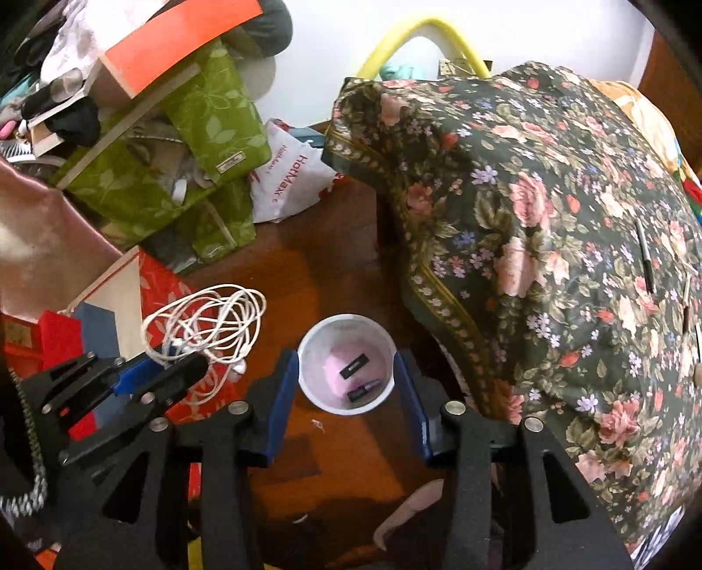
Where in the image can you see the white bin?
[388, 350]

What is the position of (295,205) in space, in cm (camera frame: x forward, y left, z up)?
(79.6, 14.3, 26.0)

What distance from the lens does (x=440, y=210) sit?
0.273 metres

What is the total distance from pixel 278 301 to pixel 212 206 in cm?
31.7

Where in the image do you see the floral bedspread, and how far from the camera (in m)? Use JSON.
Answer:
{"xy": [548, 210], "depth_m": 0.199}

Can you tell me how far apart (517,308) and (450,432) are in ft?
0.673

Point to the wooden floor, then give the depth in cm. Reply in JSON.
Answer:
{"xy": [316, 272], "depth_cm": 74.7}

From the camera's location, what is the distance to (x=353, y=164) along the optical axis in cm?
42.6

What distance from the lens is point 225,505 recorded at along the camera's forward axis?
0.139 feet

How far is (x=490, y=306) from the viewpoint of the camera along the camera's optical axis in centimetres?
25.6

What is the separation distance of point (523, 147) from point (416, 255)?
0.630ft

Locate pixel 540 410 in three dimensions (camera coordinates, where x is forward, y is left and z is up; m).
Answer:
(0.209, -0.209, -0.128)

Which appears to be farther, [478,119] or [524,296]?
[478,119]

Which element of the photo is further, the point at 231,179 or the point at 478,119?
the point at 231,179

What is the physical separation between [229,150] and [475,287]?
466 millimetres

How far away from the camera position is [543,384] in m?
0.207

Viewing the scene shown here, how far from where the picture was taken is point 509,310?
0.231 m

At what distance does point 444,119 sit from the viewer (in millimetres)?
249

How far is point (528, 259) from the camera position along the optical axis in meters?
0.209
